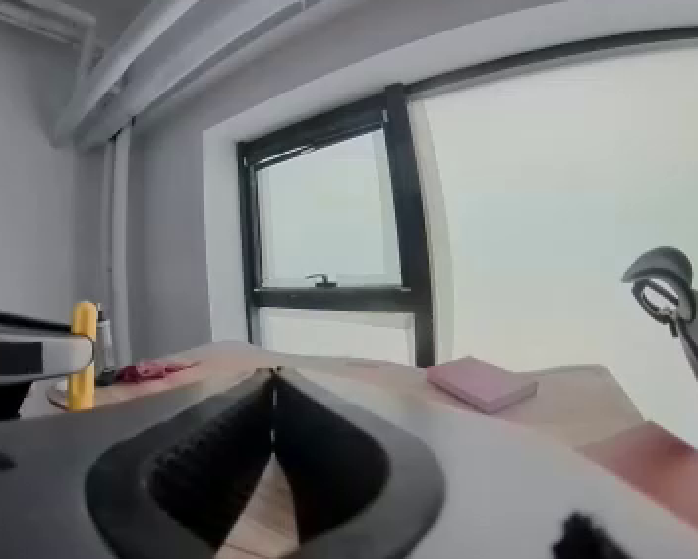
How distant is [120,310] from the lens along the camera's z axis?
1464 millimetres

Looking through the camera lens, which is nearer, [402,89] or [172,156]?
[402,89]

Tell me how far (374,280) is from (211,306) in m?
0.793

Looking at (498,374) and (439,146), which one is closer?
(498,374)

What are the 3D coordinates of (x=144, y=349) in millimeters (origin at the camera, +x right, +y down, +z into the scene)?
(-1315, 520, 1676)

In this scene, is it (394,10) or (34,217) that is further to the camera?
(34,217)

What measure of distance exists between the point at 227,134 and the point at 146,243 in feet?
2.928

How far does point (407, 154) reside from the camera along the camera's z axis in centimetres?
115.3

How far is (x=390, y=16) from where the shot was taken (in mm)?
842

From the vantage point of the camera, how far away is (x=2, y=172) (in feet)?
3.182

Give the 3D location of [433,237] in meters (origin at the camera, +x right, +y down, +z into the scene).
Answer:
(0.347, -0.165, 1.222)

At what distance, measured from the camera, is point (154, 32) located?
70.5cm

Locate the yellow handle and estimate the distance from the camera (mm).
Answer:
[83,394], 150 mm

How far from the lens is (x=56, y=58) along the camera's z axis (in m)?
1.102

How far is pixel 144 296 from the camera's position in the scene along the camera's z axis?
1647mm

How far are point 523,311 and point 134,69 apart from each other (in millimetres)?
2110

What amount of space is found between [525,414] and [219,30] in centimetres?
147.4

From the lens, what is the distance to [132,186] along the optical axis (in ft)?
5.127
